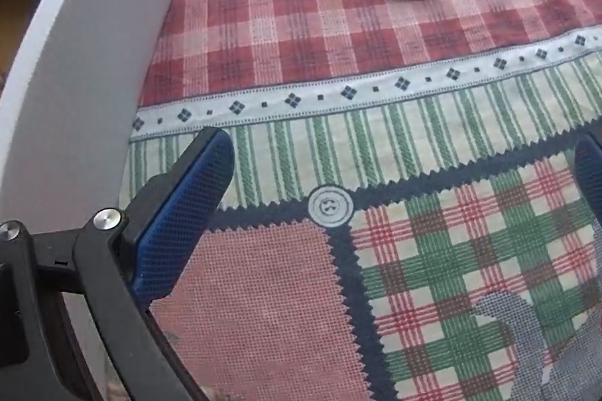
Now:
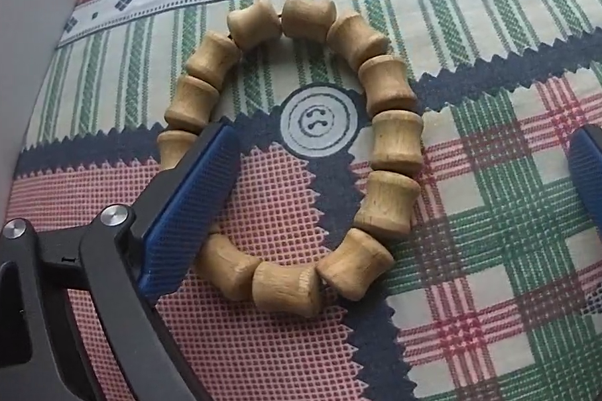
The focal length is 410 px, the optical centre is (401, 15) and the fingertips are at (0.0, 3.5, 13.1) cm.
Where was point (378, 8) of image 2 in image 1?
[362, 135]
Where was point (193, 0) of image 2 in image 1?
[241, 122]
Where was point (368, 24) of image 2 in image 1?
[357, 146]
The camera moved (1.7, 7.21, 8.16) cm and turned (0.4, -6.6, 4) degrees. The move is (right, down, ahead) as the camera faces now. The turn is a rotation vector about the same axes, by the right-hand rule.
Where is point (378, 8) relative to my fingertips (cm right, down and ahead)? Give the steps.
Match in image 1: (362, 135)
Lens distortion: small
Without the rotation = (362, 135) rotated by (-0.4, 6.6, -4) degrees = (418, 139)
Disparity in y = 139 - 8 = 131 px
Pixels from centre = 139 - 15 = 124 px
Depth = (focal length * move down - pixels from centre * move ahead) / disparity = (410 * 7.21 - 124 * 8.16) / 131 = (2956.1 - 1011.84) / 131 = 1944.26 / 131 = 14.8 cm
Right of the camera = (x - centre x) * depth / focal length = (378 - 401) * 14.8 / 410 = -0.8 cm
Down from the camera = (y - centre y) * depth / focal length = (8 - 15) * 14.8 / 410 = -0.3 cm
From the fingertips = (right, down, depth) - fingertips = (-0.8, -0.3, 14.8) - (0.0, 3.5, 13.1) = (-0.8, -3.8, 1.7) cm
Between the fingers? no
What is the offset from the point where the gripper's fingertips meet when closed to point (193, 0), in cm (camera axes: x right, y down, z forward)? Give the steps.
Match in image 1: (241, 122)
Lens distortion: too large to triangulate
Estimated depth ~ 14.0 cm
Right of the camera ~ -7.8 cm
Down from the camera ~ -0.5 cm
From the fingertips = (right, down, depth) - fingertips = (-7.8, -0.5, 14.0) - (0.0, 3.5, 13.1) = (-7.8, -4.0, 0.9) cm
Between the fingers? no
